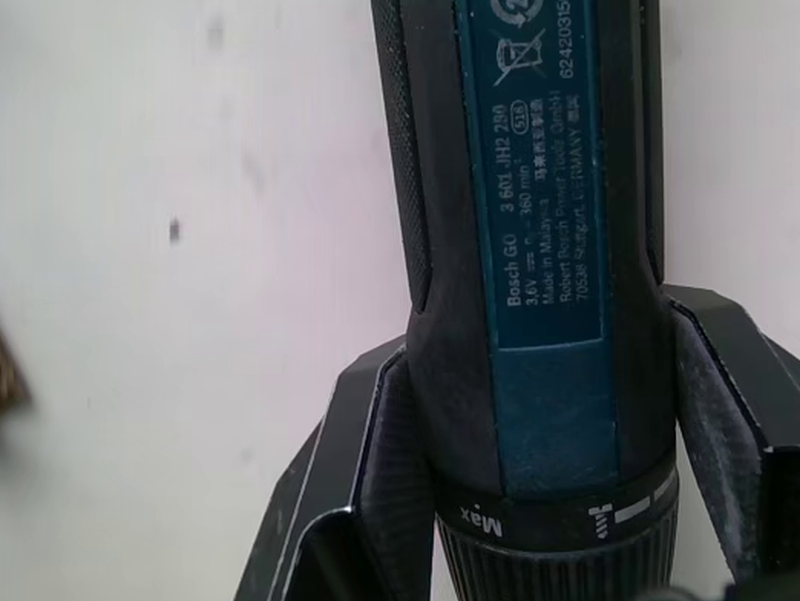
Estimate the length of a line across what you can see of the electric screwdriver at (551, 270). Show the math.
Physical span ≈ 3.2 cm
Opposite edges: (409, 276), (663, 266)
Span in the image = √((663 − 409)² + (276 − 266)²) = 254 px
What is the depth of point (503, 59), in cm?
6.5
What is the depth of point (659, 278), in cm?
7.8
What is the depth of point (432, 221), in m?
0.071
